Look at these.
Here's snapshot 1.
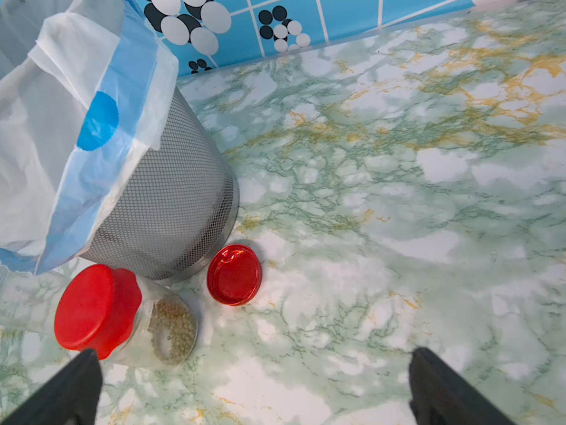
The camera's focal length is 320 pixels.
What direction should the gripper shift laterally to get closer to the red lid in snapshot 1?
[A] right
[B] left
B
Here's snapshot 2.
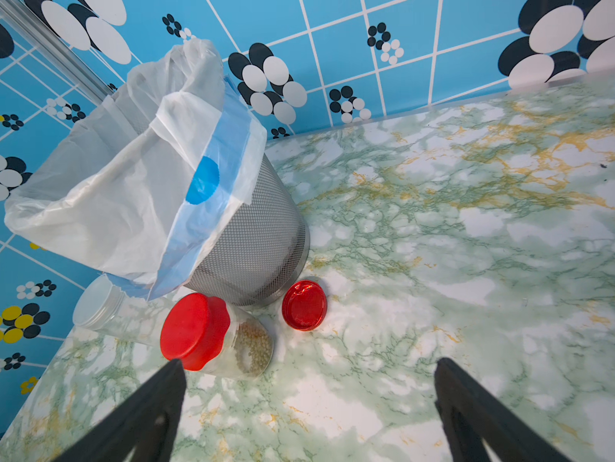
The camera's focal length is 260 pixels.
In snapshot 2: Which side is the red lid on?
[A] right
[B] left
B
